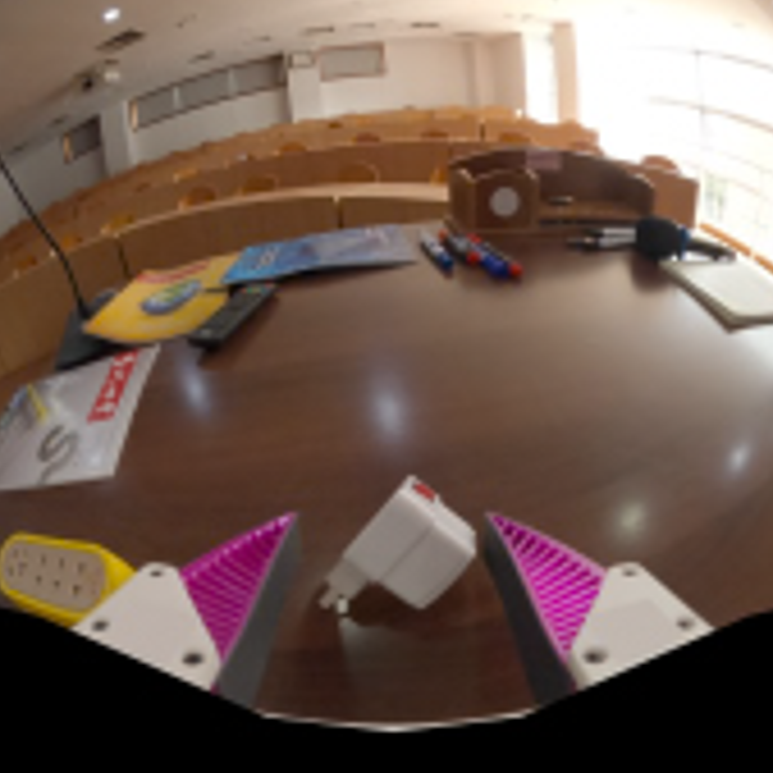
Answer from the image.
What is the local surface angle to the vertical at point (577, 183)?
approx. 2 deg

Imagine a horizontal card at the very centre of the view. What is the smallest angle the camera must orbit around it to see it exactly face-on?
approx. 52 deg

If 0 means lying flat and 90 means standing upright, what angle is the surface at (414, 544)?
approx. 52 deg

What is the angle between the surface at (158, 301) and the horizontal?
approx. 6 deg

